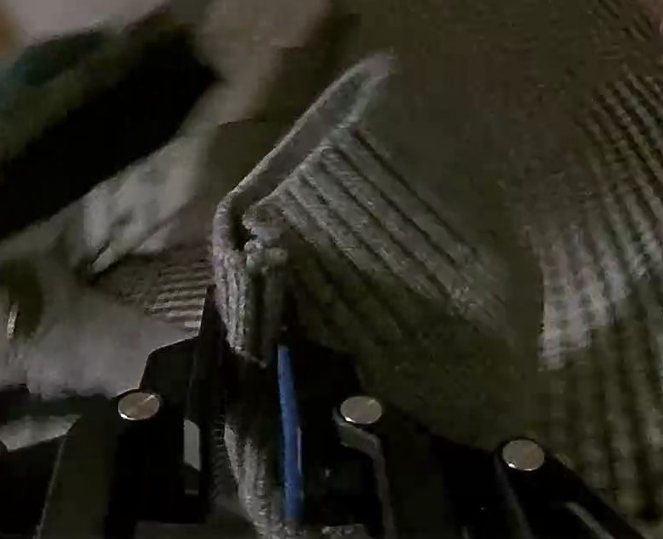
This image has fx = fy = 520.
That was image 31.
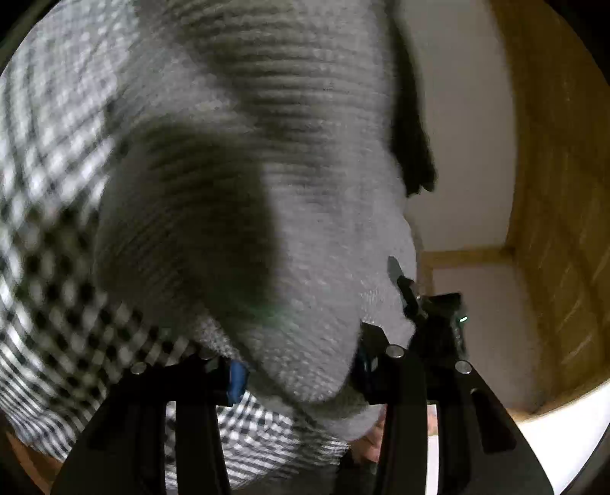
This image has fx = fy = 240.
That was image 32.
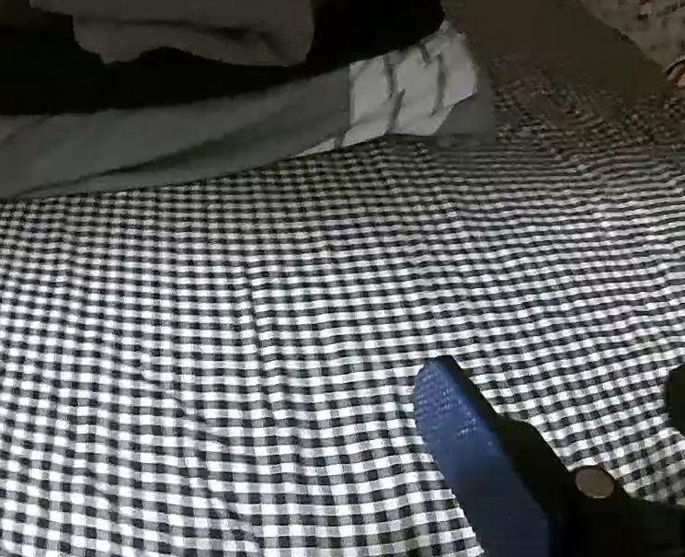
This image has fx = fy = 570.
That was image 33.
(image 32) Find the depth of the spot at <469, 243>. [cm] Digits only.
138.9
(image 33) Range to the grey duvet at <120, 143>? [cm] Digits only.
64.3
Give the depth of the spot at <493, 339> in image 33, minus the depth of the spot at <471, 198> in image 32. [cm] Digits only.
-58.6
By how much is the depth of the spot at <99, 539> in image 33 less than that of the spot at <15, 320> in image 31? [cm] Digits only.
12.0
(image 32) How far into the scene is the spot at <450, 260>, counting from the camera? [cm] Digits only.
148.8
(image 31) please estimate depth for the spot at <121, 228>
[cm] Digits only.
55.1
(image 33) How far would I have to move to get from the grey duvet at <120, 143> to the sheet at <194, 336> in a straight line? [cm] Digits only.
27.2
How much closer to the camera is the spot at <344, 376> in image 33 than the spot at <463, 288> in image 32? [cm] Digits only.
76.6
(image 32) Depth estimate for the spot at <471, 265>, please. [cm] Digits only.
138.4
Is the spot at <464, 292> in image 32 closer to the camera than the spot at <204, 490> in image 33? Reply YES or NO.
NO.
